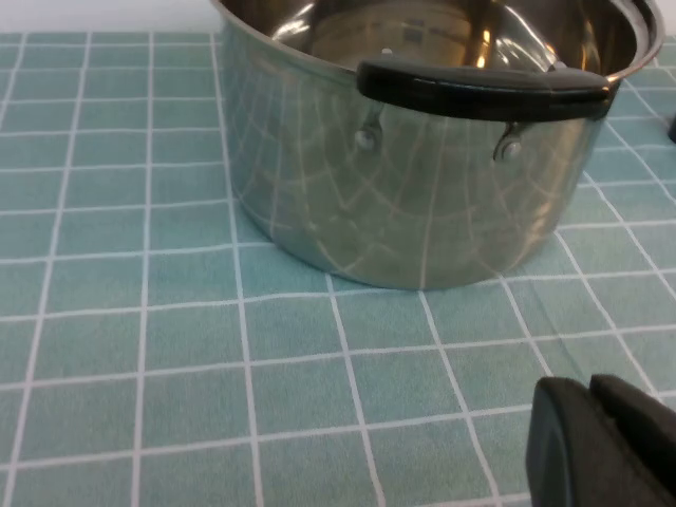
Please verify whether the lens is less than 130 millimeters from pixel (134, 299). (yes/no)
no
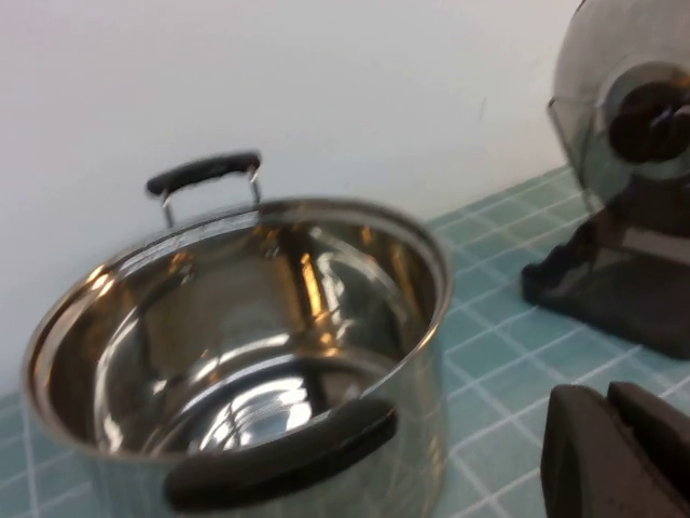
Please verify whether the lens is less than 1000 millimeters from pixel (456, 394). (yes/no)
yes
